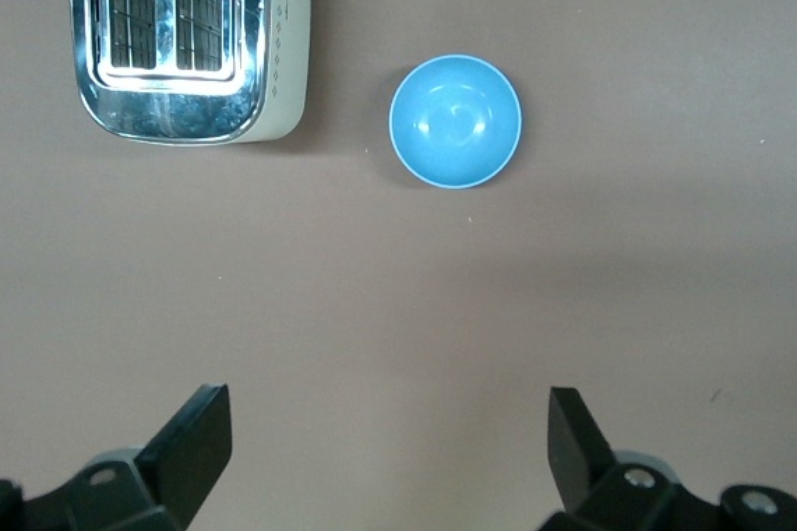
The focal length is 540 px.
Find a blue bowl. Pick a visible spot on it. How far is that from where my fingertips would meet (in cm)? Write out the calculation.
Where the fingertips would meet: pixel (389, 420), depth ≈ 16.4 cm
Blue bowl: pixel (454, 125), depth ≈ 58.7 cm
Forward = object depth - fingertip depth = 58.7 - 16.4 = 42.3 cm
Right of the fingertips ≈ 4.4 cm
Down from the fingertips ≈ -16.0 cm
Distance = √(forward² + right² + down²) = √(42.3² + 4.4² + (-16.0)²) = 45.4 cm
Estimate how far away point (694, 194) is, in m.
0.618
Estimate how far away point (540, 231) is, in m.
0.625
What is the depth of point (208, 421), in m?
0.136
